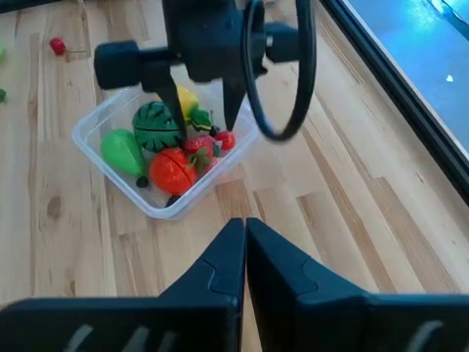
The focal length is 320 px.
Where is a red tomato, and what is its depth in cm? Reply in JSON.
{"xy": [170, 172], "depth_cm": 35.0}
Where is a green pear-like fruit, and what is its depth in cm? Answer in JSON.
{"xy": [120, 150], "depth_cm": 37.5}
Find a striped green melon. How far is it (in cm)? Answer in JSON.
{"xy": [155, 128], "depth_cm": 36.7}
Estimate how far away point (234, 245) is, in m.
0.083
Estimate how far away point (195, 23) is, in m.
0.258
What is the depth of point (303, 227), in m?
0.367
